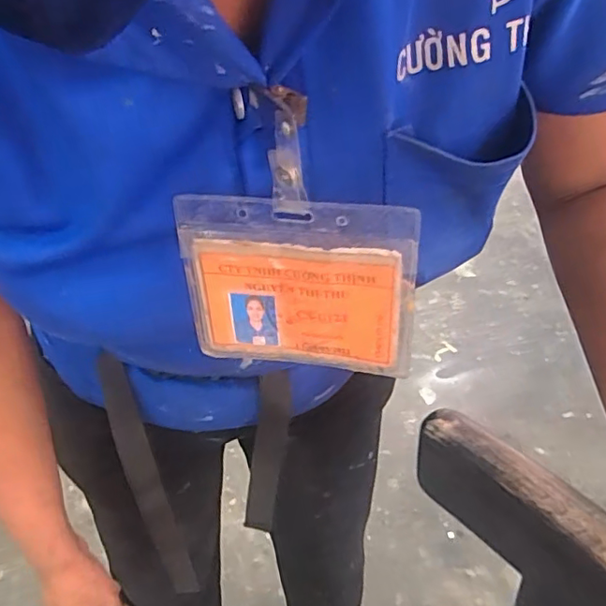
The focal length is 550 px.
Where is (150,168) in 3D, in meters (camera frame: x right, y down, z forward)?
(-0.059, -0.052, 0.211)

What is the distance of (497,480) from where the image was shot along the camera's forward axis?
0.892 feet

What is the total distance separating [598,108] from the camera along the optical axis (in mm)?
258

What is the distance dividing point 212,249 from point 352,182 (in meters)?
0.066

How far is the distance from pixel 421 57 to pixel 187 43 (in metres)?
0.090

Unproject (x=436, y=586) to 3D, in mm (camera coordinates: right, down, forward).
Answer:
(261, 558, 1080)

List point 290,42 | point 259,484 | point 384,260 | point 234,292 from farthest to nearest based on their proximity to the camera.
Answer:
point 259,484, point 234,292, point 384,260, point 290,42

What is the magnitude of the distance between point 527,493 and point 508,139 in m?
0.163

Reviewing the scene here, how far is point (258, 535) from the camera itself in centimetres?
116.0

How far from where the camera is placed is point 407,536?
118.7 centimetres

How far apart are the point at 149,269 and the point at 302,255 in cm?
7.1

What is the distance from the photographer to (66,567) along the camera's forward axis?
0.430 metres

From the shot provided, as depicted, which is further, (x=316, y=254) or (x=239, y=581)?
(x=239, y=581)

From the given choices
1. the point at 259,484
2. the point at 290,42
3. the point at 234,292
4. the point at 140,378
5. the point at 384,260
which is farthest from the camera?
the point at 259,484

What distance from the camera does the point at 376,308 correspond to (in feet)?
0.775

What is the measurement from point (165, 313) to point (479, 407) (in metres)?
1.441

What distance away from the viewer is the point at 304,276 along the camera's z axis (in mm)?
235

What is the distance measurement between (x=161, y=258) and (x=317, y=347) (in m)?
0.082

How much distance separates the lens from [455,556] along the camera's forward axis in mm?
1129

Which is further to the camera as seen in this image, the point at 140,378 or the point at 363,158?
the point at 140,378

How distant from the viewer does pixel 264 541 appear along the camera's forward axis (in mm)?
1156

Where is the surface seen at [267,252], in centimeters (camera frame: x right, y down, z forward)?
(-1.5, -2.1, 23.4)

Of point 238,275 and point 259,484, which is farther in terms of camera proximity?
point 259,484
